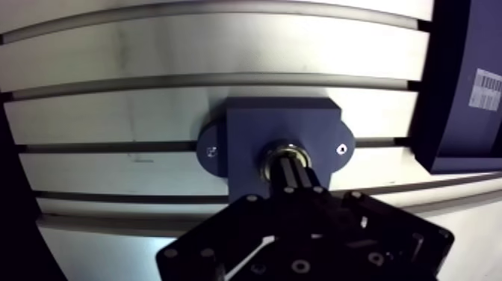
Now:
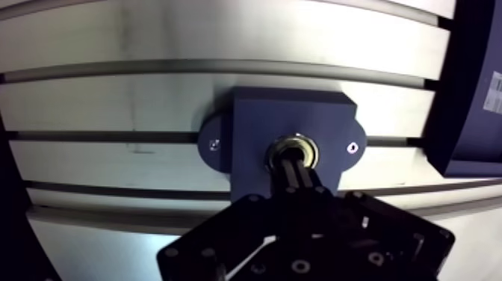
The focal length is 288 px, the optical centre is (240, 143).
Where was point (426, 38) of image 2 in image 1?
[406, 41]
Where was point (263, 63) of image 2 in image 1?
[252, 75]
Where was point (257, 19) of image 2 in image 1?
[245, 34]
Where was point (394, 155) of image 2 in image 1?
[382, 155]
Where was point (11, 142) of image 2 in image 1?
[21, 155]
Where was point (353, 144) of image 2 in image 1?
[342, 146]
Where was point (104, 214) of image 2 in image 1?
[110, 220]
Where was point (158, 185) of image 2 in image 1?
[160, 191]
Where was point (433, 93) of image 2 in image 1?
[416, 93]
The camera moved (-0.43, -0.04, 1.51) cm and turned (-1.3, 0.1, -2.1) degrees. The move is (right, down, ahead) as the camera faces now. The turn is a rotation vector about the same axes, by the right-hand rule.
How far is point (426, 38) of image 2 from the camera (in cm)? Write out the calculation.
Match in image 1: (406, 41)
Lens distortion: too large to triangulate
Depth by eye ≈ 16.4 cm
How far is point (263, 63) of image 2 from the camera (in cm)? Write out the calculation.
Match in image 1: (252, 75)
Lens distortion: small
Without the rotation = (252, 75) rotated by (1.3, -0.1, 2.1) degrees = (254, 69)
Parallax in x = 254 − 263 = -9 px, too small to triangulate
Depth by eye ≈ 17.8 cm
